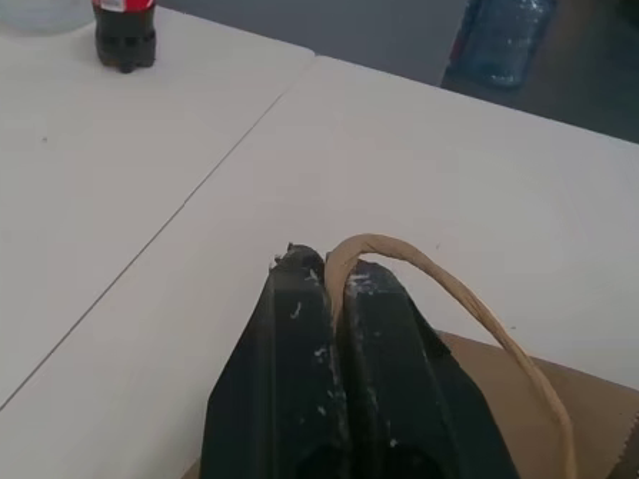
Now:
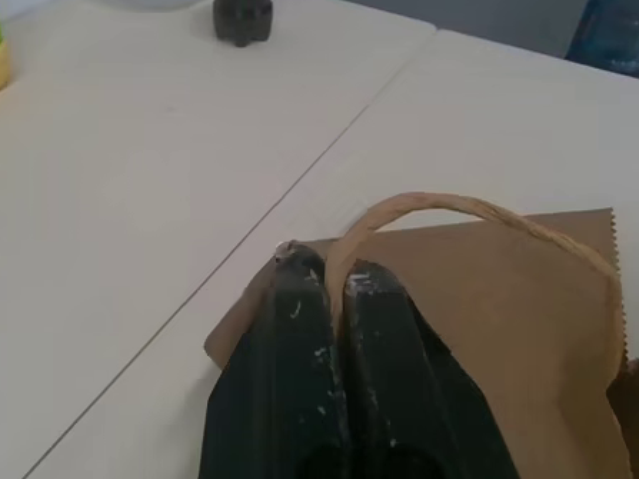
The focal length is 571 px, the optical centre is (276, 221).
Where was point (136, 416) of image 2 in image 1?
[9, 458]
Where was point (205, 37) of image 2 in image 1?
[88, 63]
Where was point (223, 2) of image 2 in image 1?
[105, 29]
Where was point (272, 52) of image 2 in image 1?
[157, 78]
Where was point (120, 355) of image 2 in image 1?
out of view
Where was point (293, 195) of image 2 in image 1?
[174, 223]
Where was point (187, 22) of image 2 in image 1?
[70, 46]
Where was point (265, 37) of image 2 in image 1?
[149, 64]
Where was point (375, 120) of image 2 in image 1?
[255, 146]
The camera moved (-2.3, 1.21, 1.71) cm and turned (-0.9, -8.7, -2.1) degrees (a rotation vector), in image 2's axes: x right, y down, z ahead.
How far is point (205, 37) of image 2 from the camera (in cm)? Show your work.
In image 1: (88, 63)
Lens distortion: small
Without the rotation = (88, 63) rotated by (0.9, 8.7, 2.1) degrees = (185, 54)
Disparity in x = 185 - 205 = -20 px
Pixels from centre = 185 - 276 = -91 px
Depth = (focal length * move right - pixels from centre * move ahead) / disparity = (571 * (-2.3) - (-91) * 1.71) / (-20) = (-1313.3 - (-155.61)) / (-20) = -1157.69 / (-20) = 57.9 cm
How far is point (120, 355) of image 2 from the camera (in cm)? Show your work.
In image 1: out of view, so can't triangulate
Depth: about 30.4 cm
